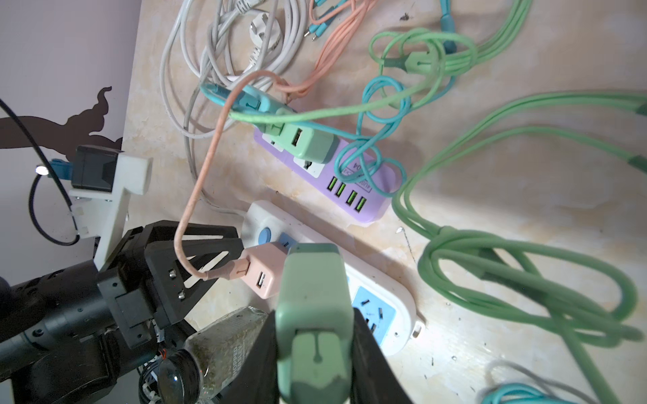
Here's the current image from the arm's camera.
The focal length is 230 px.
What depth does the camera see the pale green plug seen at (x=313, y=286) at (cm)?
7.9 centimeters

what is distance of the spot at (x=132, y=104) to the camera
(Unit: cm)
46.3 centimeters

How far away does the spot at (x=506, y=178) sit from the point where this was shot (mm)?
168 millimeters

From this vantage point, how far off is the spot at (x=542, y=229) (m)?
0.157 meters

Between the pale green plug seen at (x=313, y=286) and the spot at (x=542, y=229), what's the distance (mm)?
177 millimeters

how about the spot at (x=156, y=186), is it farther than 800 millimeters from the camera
no

